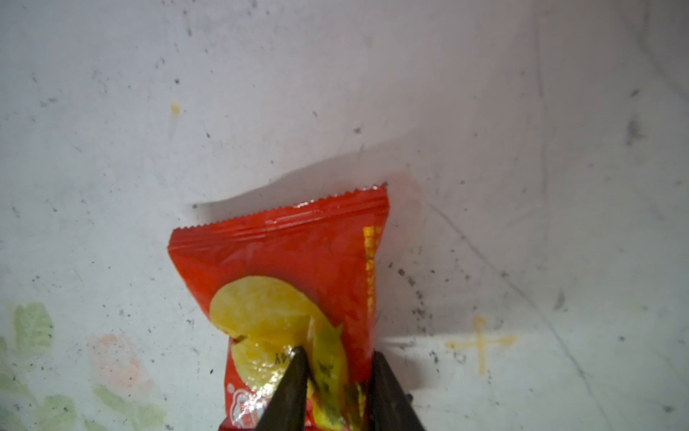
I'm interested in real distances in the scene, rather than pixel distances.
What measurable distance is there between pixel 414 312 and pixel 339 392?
0.042m

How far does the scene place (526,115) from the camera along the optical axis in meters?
0.074

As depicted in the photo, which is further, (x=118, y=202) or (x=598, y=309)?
(x=118, y=202)

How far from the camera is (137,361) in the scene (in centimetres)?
14.2

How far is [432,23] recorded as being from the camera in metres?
0.072

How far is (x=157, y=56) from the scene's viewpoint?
90mm

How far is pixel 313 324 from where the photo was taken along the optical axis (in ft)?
0.257

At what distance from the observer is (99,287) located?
130 mm

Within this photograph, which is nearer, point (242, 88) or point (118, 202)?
point (242, 88)

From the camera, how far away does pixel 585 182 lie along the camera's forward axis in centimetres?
7.6

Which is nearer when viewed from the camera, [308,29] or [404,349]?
[308,29]

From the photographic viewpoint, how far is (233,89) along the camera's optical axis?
0.290 ft

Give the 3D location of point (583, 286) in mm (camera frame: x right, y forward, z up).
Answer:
(87, 85, -19)

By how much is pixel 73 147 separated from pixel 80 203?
0.082ft

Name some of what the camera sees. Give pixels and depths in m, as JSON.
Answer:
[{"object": "red chip packet", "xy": [284, 254], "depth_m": 0.078}]

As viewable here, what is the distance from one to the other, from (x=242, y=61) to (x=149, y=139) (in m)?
0.051

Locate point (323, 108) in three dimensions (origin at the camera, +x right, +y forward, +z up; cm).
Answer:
(-0.5, 8.4, 3.9)

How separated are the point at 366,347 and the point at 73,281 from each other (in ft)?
0.540
